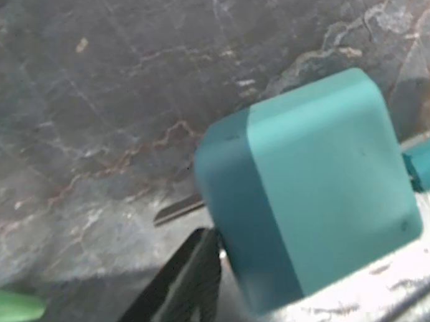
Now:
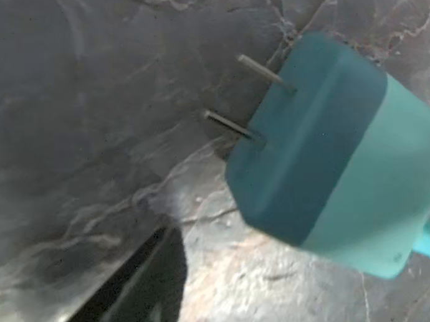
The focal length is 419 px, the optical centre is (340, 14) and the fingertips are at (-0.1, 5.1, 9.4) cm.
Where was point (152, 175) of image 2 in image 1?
out of view
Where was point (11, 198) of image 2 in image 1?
[283, 18]
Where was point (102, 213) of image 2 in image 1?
[345, 29]
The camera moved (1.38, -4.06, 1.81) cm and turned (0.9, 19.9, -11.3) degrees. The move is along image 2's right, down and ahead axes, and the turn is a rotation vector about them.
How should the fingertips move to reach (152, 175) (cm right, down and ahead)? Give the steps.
Same point in image 1: out of view, so can't triangulate
Depth ≈ 9.9 cm
Right of the camera ≈ -4.5 cm
Down from the camera ≈ 3.6 cm
From the fingertips = (right, down, depth) - fingertips = (-4.5, 3.6, 9.9) - (-0.1, 5.1, 9.4) = (-4.4, -1.5, 0.5) cm
Between the fingers? maybe
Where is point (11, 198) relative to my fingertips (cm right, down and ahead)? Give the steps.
Same point in image 1: (283, 18)
Lens distortion: small
Corrected for the turn = (283, 18) rotated by (-0.9, -19.9, 11.3) degrees = (121, -3)
Disparity in y = -3 - 198 = -201 px
Pixels from centre = -3 - 14 = -17 px
Depth = (focal length · move down - pixels from centre · move ahead) / disparity = (419 · (-4.06) - (-17) · 1.81) / (-201) = (-1701.14 - (-30.77)) / (-201) = -1670.37 / (-201) = 8.3 cm
Right of the camera ≈ -6.6 cm
Down from the camera ≈ 3.4 cm
From the fingertips = (right, down, depth) - fingertips = (-6.6, 3.4, 8.3) - (-0.1, 5.1, 9.4) = (-6.5, -1.7, -1.1) cm
Between the fingers? no
